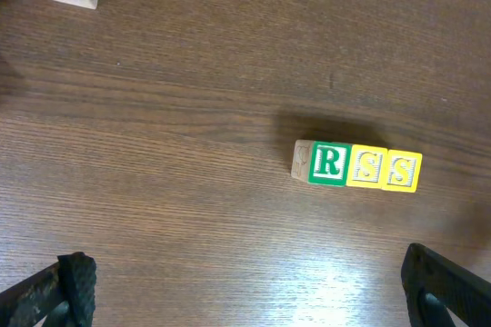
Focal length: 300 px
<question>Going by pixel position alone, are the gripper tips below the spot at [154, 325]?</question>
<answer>no</answer>
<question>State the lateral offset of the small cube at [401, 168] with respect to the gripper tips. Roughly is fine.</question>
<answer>12 cm right</answer>
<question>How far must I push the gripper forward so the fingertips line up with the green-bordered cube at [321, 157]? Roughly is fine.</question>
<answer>roughly 12 cm</answer>
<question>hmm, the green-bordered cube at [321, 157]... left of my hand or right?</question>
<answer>right</answer>
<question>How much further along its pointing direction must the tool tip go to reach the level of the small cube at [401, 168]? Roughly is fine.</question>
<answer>roughly 13 cm</answer>
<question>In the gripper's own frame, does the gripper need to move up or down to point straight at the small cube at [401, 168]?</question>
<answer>down</answer>
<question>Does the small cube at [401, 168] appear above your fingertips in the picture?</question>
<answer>yes</answer>
